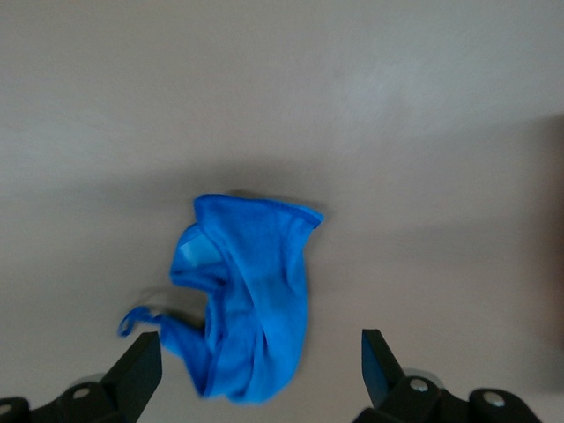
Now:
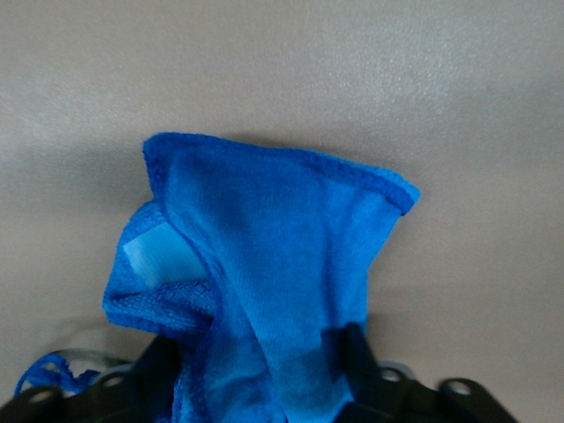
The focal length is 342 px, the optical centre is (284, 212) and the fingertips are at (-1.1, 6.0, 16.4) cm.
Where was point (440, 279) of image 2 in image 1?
[340, 257]
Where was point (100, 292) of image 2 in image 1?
[165, 272]
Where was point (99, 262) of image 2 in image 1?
[163, 256]
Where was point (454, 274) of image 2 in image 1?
[347, 255]
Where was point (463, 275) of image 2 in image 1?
[351, 255]
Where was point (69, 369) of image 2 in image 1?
[150, 313]
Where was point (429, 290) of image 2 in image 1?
[335, 263]
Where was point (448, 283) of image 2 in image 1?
[344, 259]
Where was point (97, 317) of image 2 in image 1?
[162, 286]
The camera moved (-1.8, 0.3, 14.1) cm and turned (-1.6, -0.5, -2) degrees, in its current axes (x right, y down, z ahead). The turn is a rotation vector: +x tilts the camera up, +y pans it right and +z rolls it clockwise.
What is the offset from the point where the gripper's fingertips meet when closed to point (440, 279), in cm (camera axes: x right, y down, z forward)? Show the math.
Match in image 1: (340, 257)
Lens distortion: small
Corrected for the turn = (340, 257) rotated by (1.6, 0.5, 2) degrees = (341, 249)
Parallax in x = 341 - 440 = -99 px
Pixels from centre = 341 - 284 = 57 px
Depth = (focal length * move right - pixels from centre * move ahead) / parallax = (342 * (-1.8) - 57 * 14.1) / (-99) = (-615.6 - 803.7) / (-99) = -1419.3 / (-99) = 14.3 cm
Right of the camera = (x - centre x) * depth / focal length = (440 - 284) * 14.3 / 342 = 6.5 cm
Down from the camera = (y - centre y) * depth / focal length = (279 - 212) * 14.3 / 342 = 2.8 cm
From the fingertips = (right, down, depth) - fingertips = (6.5, 2.8, 14.3) - (-1.1, 6.0, 16.4) = (7.6, -3.2, -2.1) cm
Would closing now pinch that exact spot? no
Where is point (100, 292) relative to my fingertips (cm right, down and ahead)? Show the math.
Match in image 1: (165, 272)
Lens distortion: small
Corrected for the turn = (165, 272) rotated by (1.6, 0.5, 2) degrees = (167, 258)
Parallax in x = 167 - 100 = 67 px
Pixels from centre = 167 - 284 = -117 px
Depth = (focal length * move right - pixels from centre * move ahead) / parallax = (342 * (-1.8) - (-117) * 14.1) / 67 = (-615.6 - (-1649.7)) / 67 = 1034.1 / 67 = 15.4 cm
Right of the camera = (x - centre x) * depth / focal length = (100 - 284) * 15.4 / 342 = -8.3 cm
Down from the camera = (y - centre y) * depth / focal length = (292 - 212) * 15.4 / 342 = 3.6 cm
From the fingertips = (right, down, depth) - fingertips = (-8.3, 3.6, 15.4) - (-1.1, 6.0, 16.4) = (-7.2, -2.4, -1.0) cm
Would closing now pinch that exact spot? no
